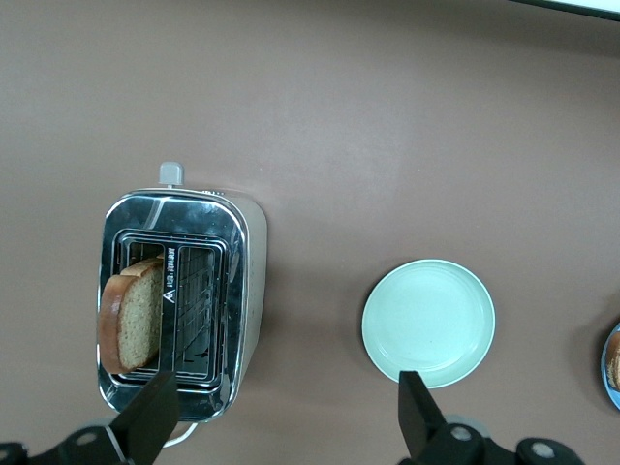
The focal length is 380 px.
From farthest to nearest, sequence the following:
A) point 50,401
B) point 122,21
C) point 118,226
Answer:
point 50,401 > point 122,21 > point 118,226

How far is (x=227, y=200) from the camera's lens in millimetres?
385

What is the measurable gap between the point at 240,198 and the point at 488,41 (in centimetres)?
41.9

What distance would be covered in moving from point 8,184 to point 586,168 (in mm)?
860

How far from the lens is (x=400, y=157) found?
1.809ft

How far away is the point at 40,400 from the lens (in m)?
0.587

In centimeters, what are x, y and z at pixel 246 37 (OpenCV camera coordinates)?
(-9.5, -28.5, 53.2)

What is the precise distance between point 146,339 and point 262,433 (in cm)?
30.1

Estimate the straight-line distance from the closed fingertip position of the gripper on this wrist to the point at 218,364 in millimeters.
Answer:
259

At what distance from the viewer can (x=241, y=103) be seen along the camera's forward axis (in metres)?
0.542

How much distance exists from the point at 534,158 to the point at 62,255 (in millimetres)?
722

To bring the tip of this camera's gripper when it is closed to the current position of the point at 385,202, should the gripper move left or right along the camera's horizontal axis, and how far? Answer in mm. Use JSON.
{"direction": "right", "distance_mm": 117}

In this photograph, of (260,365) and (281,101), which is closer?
(281,101)

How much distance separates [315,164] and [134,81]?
0.287m

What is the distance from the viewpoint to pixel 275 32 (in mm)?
532

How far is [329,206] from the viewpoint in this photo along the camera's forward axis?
55.9 centimetres

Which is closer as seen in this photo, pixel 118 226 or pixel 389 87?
pixel 118 226

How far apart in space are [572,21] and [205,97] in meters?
0.535

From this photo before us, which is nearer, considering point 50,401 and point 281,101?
point 281,101

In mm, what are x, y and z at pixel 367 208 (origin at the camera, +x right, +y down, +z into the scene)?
(81, -41, 559)

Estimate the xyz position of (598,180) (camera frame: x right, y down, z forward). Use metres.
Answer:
(0.426, -0.084, 0.555)

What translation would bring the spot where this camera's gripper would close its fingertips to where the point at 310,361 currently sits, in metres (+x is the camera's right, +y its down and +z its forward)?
(0.006, 0.132, 0.418)

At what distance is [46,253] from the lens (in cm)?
56.3

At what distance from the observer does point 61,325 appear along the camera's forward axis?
1.887 feet

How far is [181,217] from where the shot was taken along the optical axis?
374mm

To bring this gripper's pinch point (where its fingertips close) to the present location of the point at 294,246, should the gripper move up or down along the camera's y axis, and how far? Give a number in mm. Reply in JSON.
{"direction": "up", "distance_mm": 47}

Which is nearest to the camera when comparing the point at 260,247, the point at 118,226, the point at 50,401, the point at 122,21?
the point at 118,226
